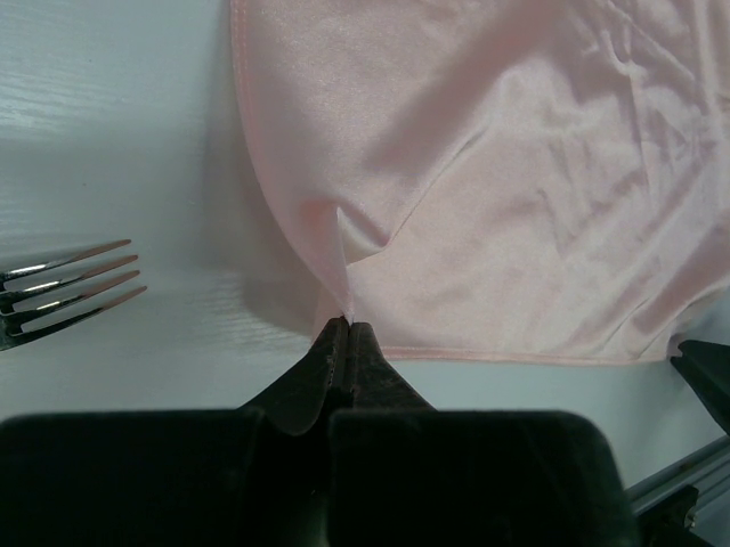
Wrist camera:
Query: Which is more close to camera, point (684, 95) or point (519, 245)?
Options: point (519, 245) | point (684, 95)
Result: point (519, 245)
Query: Out of point (575, 182) and point (405, 311), which one is the farther away?
Options: point (405, 311) | point (575, 182)
Result: point (575, 182)
Query: Tell me which of point (519, 382) and point (580, 403) is more distant from the lens.
Options: point (519, 382) | point (580, 403)
Result: point (580, 403)
